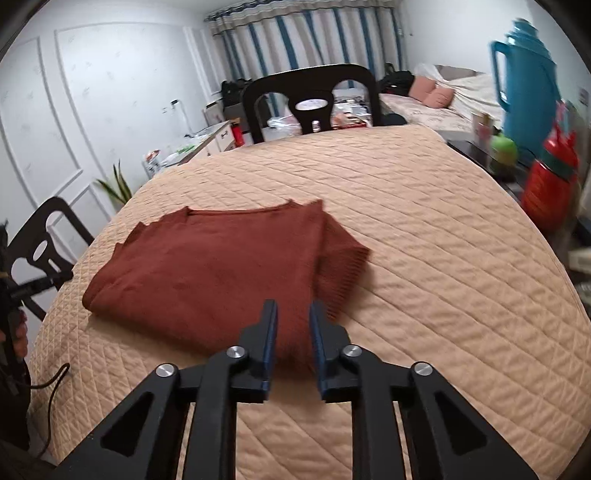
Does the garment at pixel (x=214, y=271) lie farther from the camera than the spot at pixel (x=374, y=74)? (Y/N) N
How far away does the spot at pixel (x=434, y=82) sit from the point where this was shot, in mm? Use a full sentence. The depth of the spot at pixel (x=434, y=82) is 1899mm.
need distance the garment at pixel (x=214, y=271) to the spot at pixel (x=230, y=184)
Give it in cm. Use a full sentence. Measured point to point, the garment at pixel (x=214, y=271) and the spot at pixel (x=230, y=184) are 24cm apart.
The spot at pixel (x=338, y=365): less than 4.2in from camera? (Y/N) Y
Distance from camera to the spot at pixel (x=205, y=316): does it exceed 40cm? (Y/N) N
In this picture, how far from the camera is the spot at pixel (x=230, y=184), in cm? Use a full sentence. The spot at pixel (x=230, y=184) sits 42cm from the camera.
